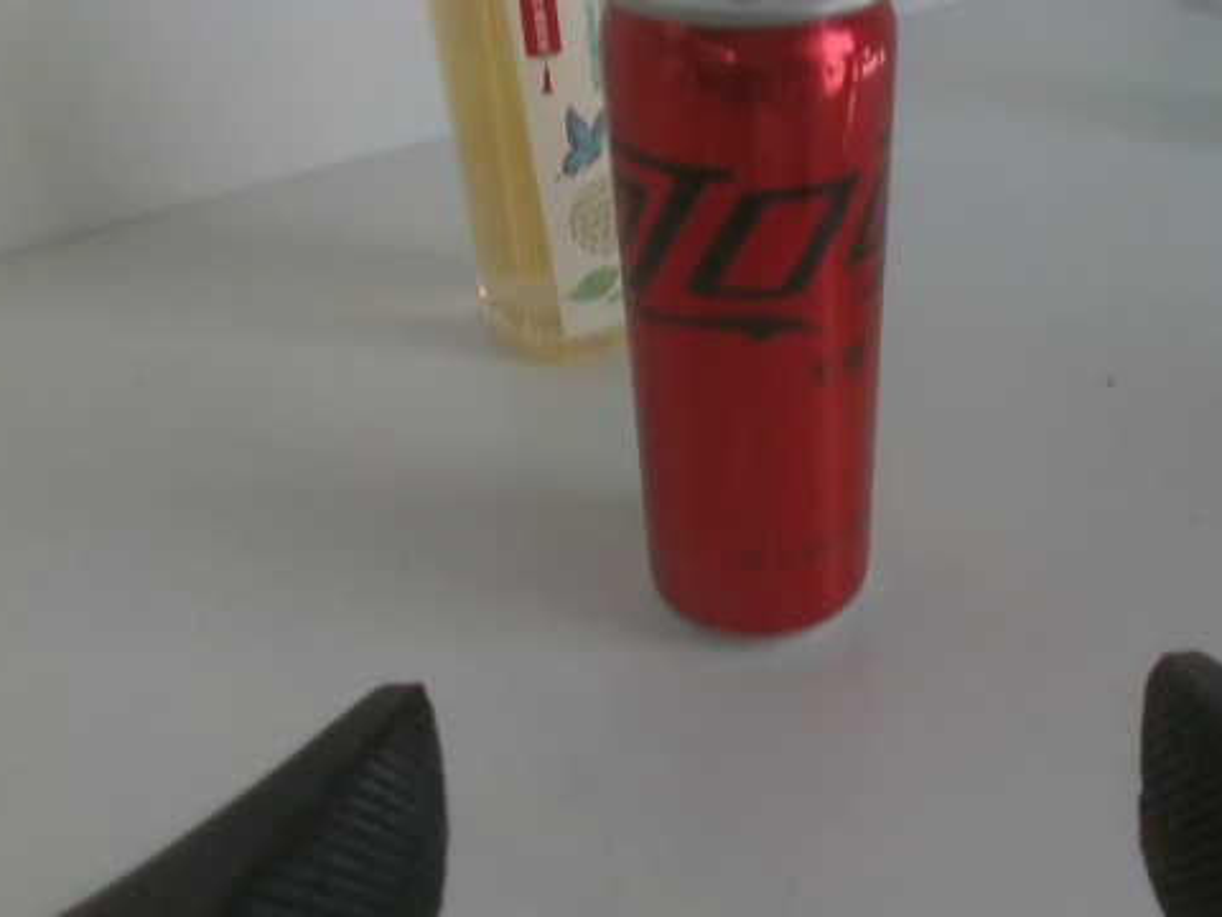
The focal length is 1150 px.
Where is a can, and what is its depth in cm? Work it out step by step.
Position in the image: (752, 319)
Opposite edges: (627, 318), (879, 318)
Apparent size = 879 − 627 = 252 px
Real size ≈ 5.2 cm
Depth = focal length × real size ÷ apparent size = 1150 × 5.2 ÷ 252 = 23.7 cm
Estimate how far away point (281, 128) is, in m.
0.521
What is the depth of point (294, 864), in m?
0.087
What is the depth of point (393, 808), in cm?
10.5
